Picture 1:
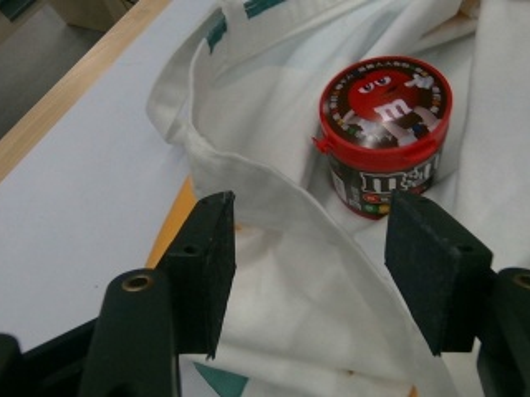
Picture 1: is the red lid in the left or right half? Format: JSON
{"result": "right"}

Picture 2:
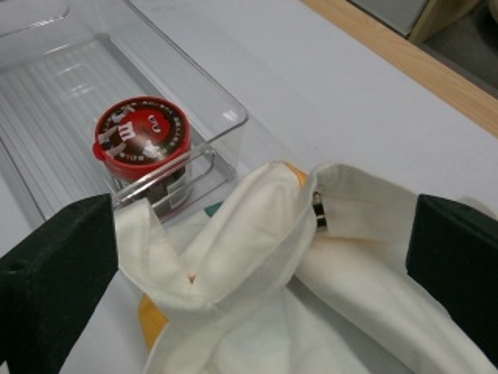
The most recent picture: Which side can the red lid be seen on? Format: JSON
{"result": "left"}

